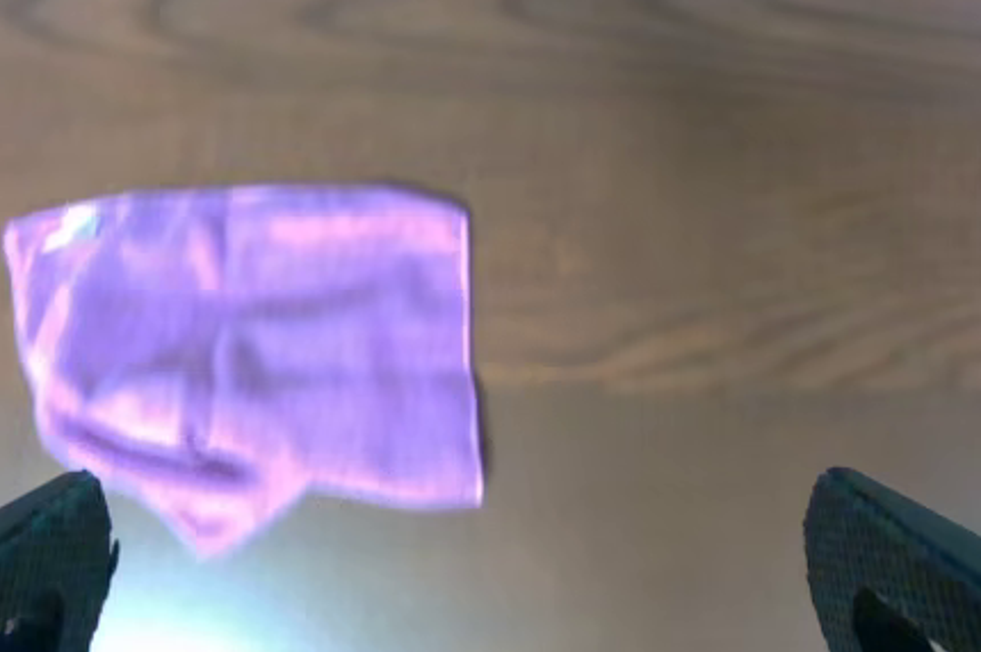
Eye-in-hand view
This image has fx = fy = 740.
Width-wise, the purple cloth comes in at 26 centimetres.
